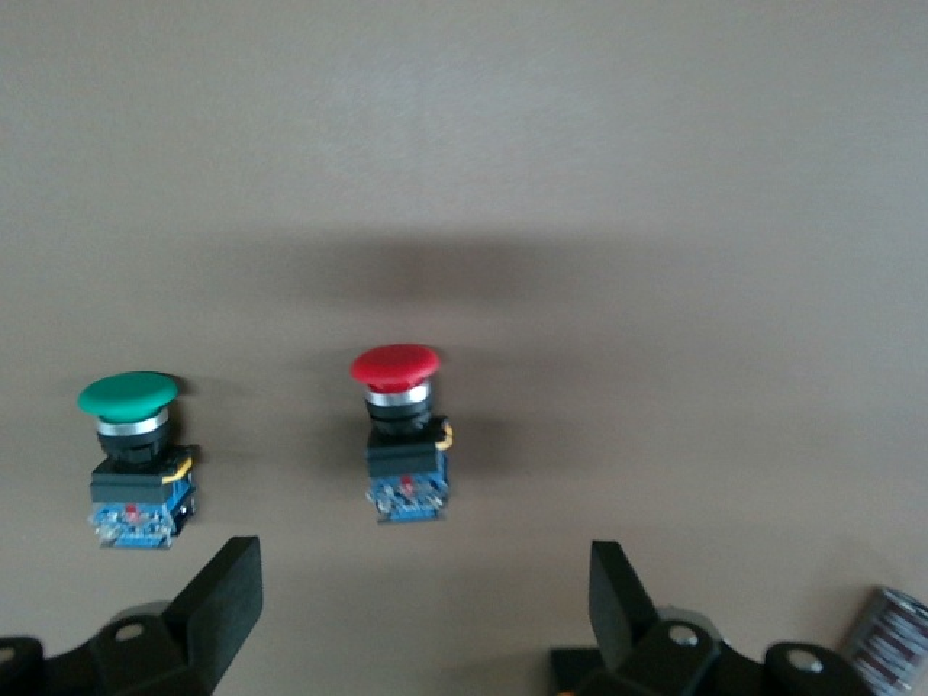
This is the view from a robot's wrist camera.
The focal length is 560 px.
Q: Which thirds line could the green-capped button at pixel x=126, y=398 reach without crossing the centre of the frame: right or left?
A: left
Q: Of the two sideways gaps around the green-capped button at pixel x=126, y=398, is the gap to the left border the smaller one?
A: yes
